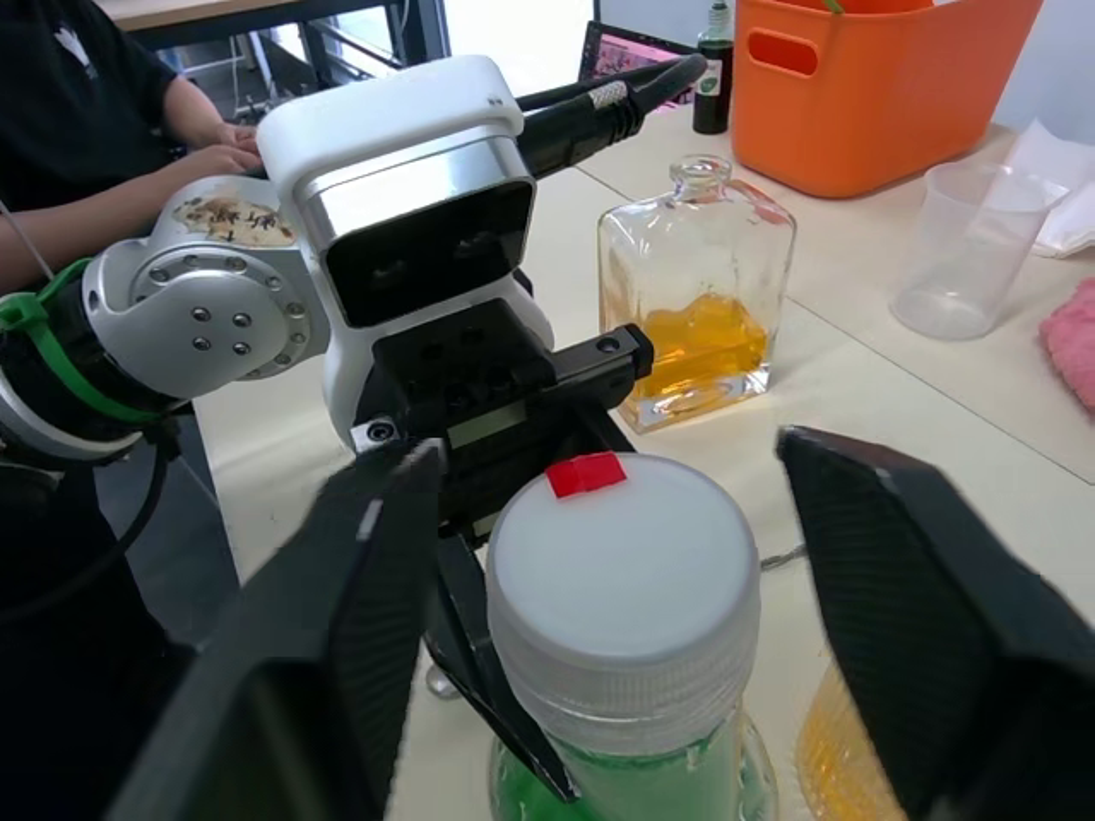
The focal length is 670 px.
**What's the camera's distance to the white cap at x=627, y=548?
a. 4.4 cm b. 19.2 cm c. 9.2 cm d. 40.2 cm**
c. 9.2 cm

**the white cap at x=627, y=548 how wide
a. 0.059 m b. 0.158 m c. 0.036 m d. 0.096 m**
c. 0.036 m

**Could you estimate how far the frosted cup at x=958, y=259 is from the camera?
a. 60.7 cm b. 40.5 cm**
b. 40.5 cm

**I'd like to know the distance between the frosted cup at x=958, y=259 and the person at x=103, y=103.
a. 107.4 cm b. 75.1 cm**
a. 107.4 cm

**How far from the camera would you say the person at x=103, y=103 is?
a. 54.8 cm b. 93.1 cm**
b. 93.1 cm

